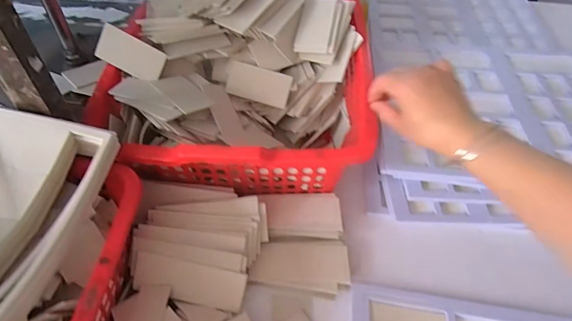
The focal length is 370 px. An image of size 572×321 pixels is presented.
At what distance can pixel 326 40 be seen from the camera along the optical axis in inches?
22.63

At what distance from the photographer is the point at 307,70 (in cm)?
60.6

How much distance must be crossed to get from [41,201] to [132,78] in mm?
233

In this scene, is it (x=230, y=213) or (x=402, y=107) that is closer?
(x=402, y=107)

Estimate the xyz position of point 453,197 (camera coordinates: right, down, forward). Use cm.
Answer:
(26.3, 5.8, 59.6)

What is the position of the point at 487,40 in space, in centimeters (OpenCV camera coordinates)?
(47.6, -28.7, 88.5)

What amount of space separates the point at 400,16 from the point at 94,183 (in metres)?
0.821

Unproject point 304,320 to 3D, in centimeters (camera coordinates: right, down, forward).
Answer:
(2.4, 20.9, 49.2)

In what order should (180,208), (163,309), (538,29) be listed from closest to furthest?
(163,309), (180,208), (538,29)

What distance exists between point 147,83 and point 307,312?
1.296ft

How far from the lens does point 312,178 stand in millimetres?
524

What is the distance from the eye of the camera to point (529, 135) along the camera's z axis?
629 millimetres

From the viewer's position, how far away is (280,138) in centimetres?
65.7

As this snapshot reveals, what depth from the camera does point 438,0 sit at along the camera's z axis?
1.010m

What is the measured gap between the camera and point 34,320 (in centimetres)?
33.7

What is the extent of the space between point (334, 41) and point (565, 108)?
448mm

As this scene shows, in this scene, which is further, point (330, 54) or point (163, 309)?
point (330, 54)

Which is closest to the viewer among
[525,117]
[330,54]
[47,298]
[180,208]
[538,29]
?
[47,298]

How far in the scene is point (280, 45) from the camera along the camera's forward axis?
22.70 inches

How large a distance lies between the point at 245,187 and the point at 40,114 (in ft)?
0.899

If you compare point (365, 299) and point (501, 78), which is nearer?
point (365, 299)

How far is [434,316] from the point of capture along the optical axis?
1.648 ft

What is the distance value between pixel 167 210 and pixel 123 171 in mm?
89
